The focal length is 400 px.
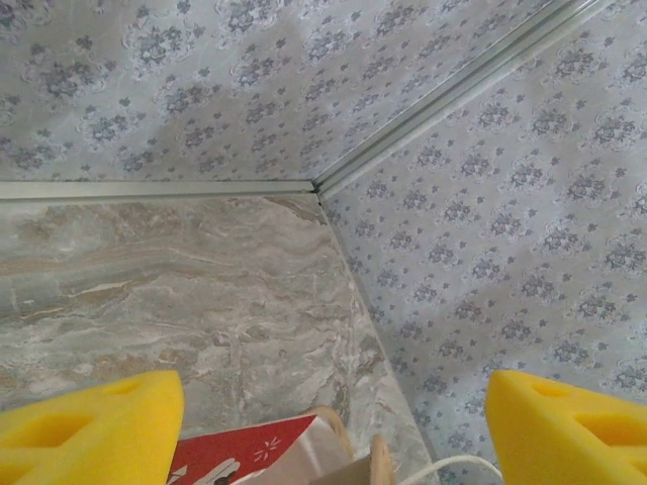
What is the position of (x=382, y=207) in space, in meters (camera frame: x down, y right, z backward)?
(-0.073, 0.112, -0.820)

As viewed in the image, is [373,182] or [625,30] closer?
[625,30]

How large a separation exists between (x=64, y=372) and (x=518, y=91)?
729mm

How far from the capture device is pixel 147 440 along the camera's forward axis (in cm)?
7.7

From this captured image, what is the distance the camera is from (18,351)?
0.380 metres

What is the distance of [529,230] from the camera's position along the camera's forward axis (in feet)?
2.152

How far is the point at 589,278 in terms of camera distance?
0.612m

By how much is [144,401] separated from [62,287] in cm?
43.6

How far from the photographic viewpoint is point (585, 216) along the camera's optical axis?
605 mm

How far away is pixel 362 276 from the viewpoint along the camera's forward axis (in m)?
0.870

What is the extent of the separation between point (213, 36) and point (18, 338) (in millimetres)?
350

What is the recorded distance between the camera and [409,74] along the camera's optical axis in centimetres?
60.2

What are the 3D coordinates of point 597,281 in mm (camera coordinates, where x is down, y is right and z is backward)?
(59, 416, -606)

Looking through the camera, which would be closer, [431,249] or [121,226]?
[121,226]

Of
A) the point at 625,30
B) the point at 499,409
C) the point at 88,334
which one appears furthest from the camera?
the point at 625,30

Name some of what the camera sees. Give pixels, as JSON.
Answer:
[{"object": "bag", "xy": [242, 454]}]

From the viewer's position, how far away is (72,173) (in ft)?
1.589

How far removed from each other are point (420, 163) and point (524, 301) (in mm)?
310
